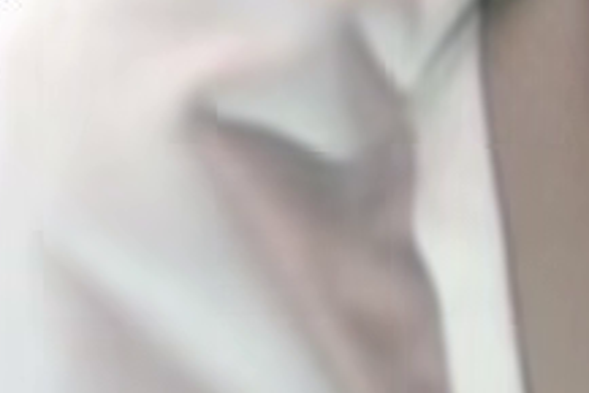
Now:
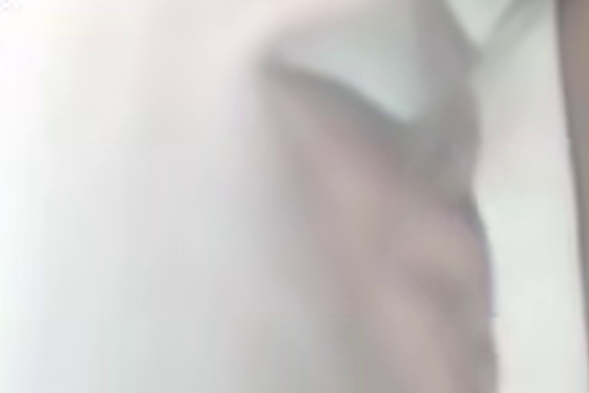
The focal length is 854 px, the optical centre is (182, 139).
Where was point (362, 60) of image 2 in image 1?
[289, 109]
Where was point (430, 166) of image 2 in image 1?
[362, 210]
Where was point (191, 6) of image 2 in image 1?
[119, 61]
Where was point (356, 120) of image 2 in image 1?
[286, 168]
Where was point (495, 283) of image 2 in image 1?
[432, 324]
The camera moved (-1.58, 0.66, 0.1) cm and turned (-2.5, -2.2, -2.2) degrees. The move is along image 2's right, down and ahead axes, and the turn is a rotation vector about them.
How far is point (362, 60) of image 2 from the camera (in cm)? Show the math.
In image 1: (289, 109)
Lens distortion: small
Without the rotation = (289, 109) rotated by (2.5, 2.2, 2.2) degrees = (325, 76)
Disparity in x = 325 - 362 = -37 px
Pixels from centre = 325 - 182 = 143 px
Depth = (focal length · move right - pixels from centre · move ahead) / disparity = (854 · (-1.58) - 143 · 0.1) / (-37) = (-1349.32 - 14.3) / (-37) = -1363.62 / (-37) = 36.9 cm
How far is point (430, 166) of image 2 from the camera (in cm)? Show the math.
In image 1: (362, 210)
Lens distortion: small
Without the rotation = (362, 210) rotated by (2.5, 2.2, 2.2) degrees = (394, 181)
Disparity in x = 394 - 430 = -36 px
Pixels from centre = 394 - 182 = 212 px
Depth = (focal length · move right - pixels from centre · move ahead) / disparity = (854 · (-1.58) - 212 · 0.1) / (-36) = (-1349.32 - 21.2) / (-36) = -1370.52 / (-36) = 38.1 cm
